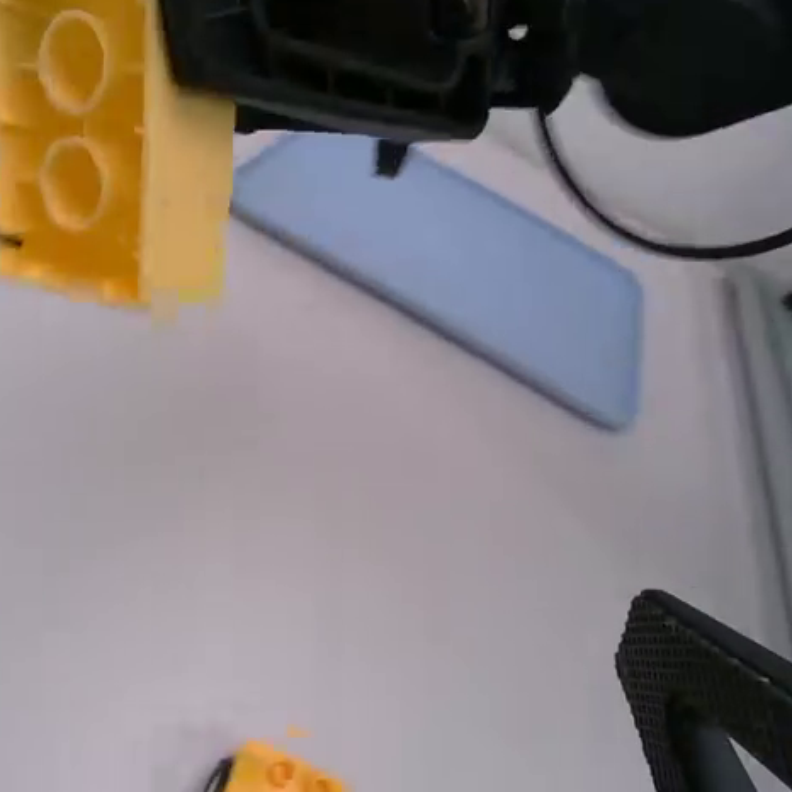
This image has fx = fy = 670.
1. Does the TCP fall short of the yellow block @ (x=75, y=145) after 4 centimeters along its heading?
no
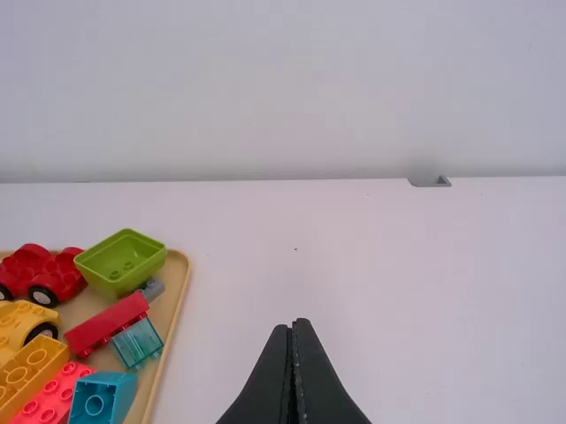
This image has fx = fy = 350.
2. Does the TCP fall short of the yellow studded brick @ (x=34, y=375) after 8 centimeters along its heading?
yes
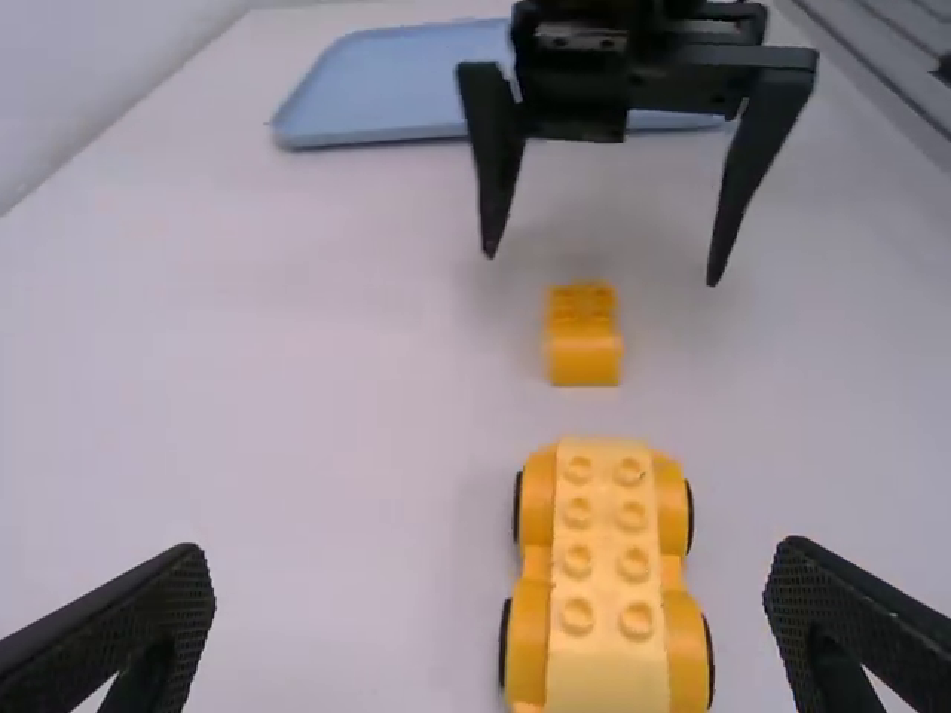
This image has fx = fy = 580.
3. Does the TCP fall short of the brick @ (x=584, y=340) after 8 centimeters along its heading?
yes
